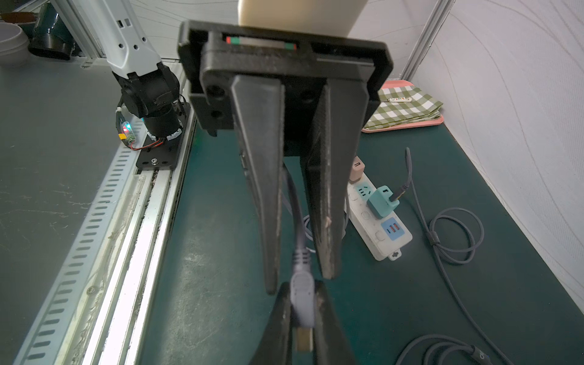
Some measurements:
Prompt: fingertips—the teal charger located at (383, 202) distance in inches? Use a full sentence.
Response: The gap between the jaw tips and the teal charger located at (383, 202) is about 12.7 in.

Prompt: Is the white power strip located at (375, 221) still farther away than 25 in along the line the tool tip is pointing? True or false?
Response: False.

Prompt: Left or right of the gripper: the white power strip located at (375, 221)? Use a full sentence.
Response: To line up with the white power strip located at (375, 221), the gripper must shift right.

Prompt: I want to know the distance between the gripper fingertips and the grey plug located at (302, 300). Measure in inches. Use a full sentence.
Response: From the fingertips, the distance to the grey plug located at (302, 300) comes to 0.6 in.

